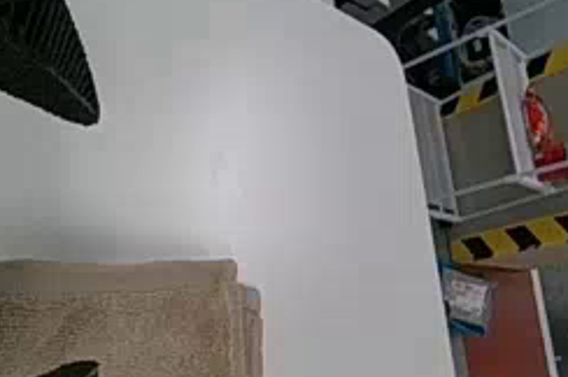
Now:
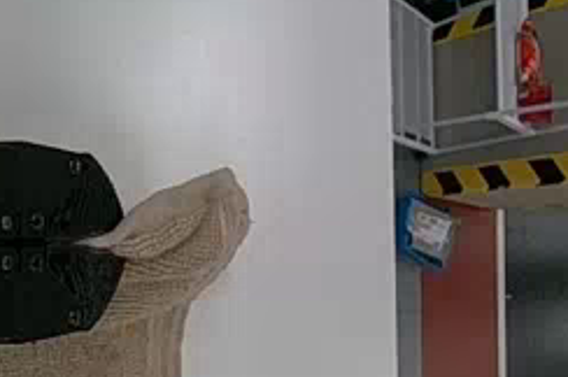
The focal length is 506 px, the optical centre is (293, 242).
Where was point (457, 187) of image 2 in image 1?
[487, 251]
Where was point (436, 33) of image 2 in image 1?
[443, 109]
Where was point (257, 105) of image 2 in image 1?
[307, 195]
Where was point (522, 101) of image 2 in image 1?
[538, 162]
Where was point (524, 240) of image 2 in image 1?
[563, 298]
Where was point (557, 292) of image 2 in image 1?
out of view
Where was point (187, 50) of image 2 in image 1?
[244, 154]
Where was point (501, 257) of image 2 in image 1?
[543, 317]
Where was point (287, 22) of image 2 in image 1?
[324, 120]
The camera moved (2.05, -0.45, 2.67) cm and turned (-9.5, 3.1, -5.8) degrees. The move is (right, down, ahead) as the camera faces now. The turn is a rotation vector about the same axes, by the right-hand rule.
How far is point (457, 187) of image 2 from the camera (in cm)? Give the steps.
Same point in image 1: (487, 251)
Lens distortion: small
Corrected for the turn = (487, 251) rotated by (9.5, -3.1, 5.8) degrees = (460, 185)
Disparity in x = 460 - 457 = 3 px, too small to triangulate
Depth ≈ 206.7 cm
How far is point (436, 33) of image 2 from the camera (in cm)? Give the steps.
Same point in image 1: (443, 109)
Lens distortion: small
Corrected for the turn = (443, 109) rotated by (9.5, -3.1, 5.8) degrees = (439, 33)
Disparity in x = 439 - 436 = 3 px, too small to triangulate
Depth ≈ 210.4 cm
